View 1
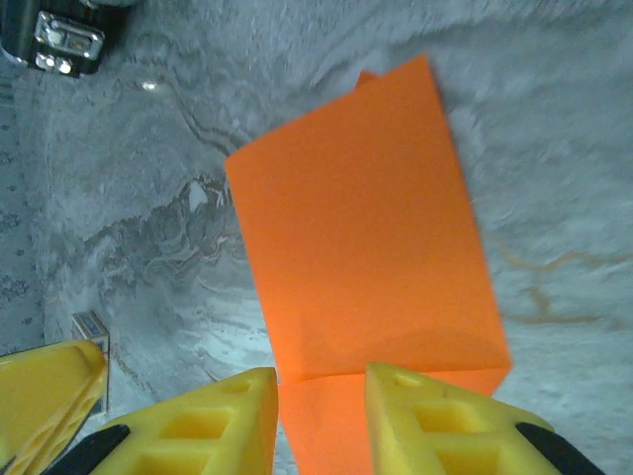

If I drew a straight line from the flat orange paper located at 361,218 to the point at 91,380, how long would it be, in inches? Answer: 5.1
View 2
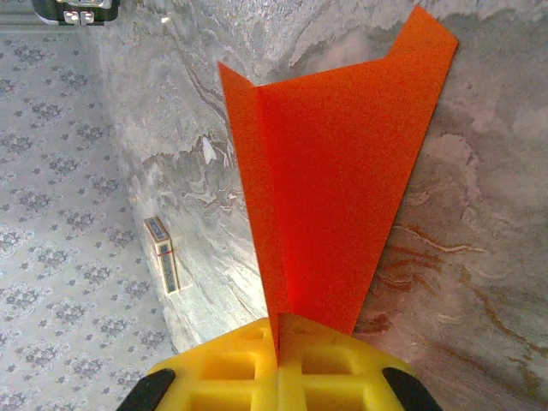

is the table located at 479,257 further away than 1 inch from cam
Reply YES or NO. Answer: YES
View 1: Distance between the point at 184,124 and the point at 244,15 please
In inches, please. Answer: 3.1
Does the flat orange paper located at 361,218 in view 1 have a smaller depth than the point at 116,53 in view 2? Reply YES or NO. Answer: YES
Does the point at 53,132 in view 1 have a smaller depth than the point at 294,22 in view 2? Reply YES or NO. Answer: NO
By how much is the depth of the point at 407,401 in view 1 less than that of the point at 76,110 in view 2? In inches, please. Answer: 23.6
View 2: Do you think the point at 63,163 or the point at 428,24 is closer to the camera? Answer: point at 428,24
